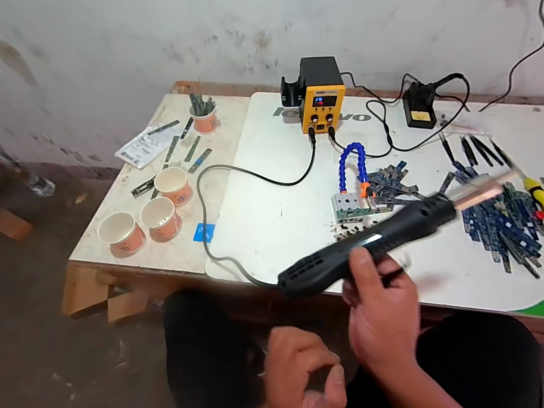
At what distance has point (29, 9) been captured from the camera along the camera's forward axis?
2.548 ft

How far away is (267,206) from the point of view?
0.559 meters

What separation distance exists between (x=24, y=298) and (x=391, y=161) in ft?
5.488

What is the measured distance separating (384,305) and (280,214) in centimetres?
33.9

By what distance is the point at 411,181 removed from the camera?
59.6 centimetres

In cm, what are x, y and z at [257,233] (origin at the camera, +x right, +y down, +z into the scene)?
(-3.1, 6.5, 52.2)

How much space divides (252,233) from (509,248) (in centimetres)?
51.9

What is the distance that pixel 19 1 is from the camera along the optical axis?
2.500 ft

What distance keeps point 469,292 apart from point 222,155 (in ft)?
2.054

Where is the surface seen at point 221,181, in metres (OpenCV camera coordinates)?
(-0.127, -0.056, 0.601)

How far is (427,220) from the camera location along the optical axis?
236mm

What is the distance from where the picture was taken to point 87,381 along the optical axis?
0.947 meters

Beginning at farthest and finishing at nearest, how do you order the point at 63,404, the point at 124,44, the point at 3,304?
the point at 3,304, the point at 63,404, the point at 124,44

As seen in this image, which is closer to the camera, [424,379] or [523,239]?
[424,379]

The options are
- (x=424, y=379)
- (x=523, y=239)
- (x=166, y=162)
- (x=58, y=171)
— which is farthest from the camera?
(x=58, y=171)

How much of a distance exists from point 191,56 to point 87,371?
1.269m

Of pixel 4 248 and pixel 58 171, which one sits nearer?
pixel 4 248

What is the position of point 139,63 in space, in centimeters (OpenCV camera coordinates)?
(-46.8, -49.5, 84.6)

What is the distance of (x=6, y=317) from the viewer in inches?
42.99

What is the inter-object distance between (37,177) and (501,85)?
213.8 cm

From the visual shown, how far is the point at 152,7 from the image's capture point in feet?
2.326

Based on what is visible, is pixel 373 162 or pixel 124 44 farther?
pixel 124 44

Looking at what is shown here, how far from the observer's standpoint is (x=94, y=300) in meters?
0.979
